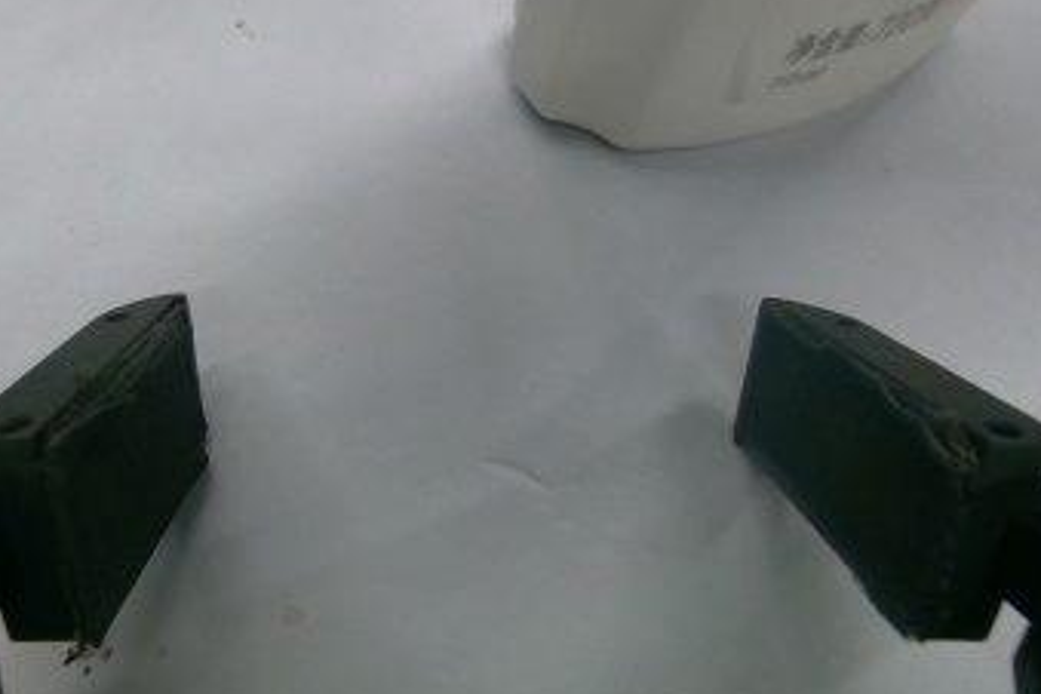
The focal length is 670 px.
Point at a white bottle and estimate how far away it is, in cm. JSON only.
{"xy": [677, 59], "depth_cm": 10.4}
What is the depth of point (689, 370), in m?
0.11
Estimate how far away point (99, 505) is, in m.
0.07
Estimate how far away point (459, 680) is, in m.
0.09
